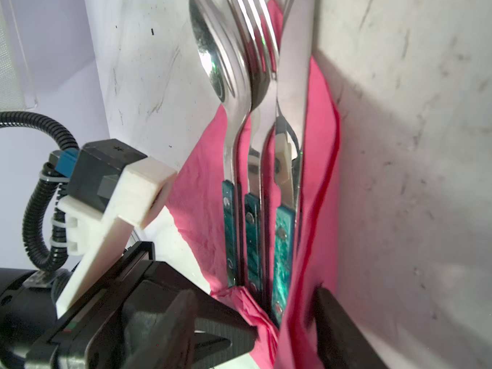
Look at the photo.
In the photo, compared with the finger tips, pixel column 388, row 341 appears lower.
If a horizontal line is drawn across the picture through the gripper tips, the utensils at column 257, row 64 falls above it.
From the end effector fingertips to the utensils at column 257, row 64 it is 9.7 cm.
